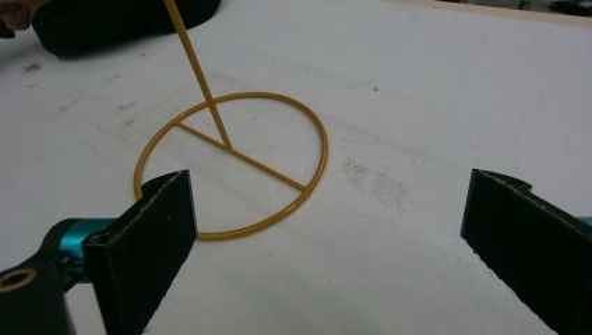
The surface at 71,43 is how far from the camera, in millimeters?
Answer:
393 mm.
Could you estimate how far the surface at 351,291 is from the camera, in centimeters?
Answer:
16.9 cm.
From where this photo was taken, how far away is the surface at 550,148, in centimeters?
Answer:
21.8 cm.
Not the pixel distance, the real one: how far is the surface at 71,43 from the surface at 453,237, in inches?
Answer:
19.1 in.
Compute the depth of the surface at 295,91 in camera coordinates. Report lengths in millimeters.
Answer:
300 mm.
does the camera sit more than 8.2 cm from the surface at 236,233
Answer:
Yes.
